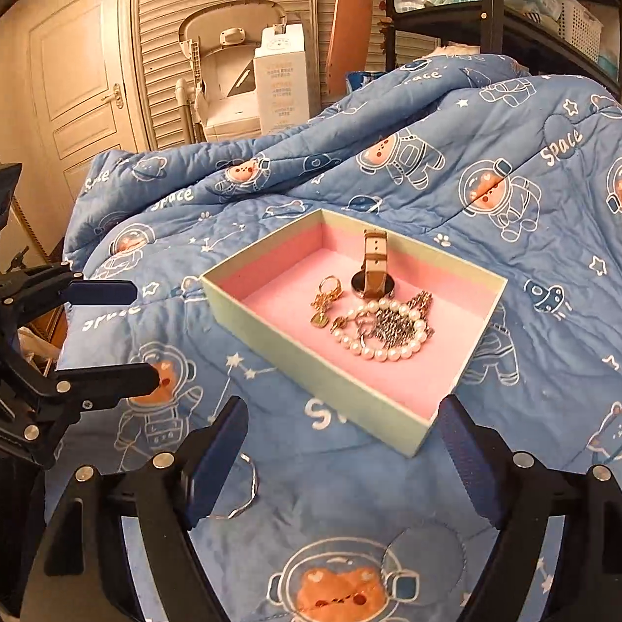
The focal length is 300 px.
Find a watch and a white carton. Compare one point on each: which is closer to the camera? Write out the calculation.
Watch: at (372, 275), depth ≈ 23.3 cm
White carton: at (281, 74), depth ≈ 48.4 cm
Depths: 23.3 < 48.4
Closer to the camera: watch
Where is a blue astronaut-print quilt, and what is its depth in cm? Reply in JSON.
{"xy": [588, 344], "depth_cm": 22.1}
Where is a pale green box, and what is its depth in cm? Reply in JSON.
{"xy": [288, 352], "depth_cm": 18.3}
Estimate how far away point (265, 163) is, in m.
0.378
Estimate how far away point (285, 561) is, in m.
0.125
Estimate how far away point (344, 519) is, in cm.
14.4
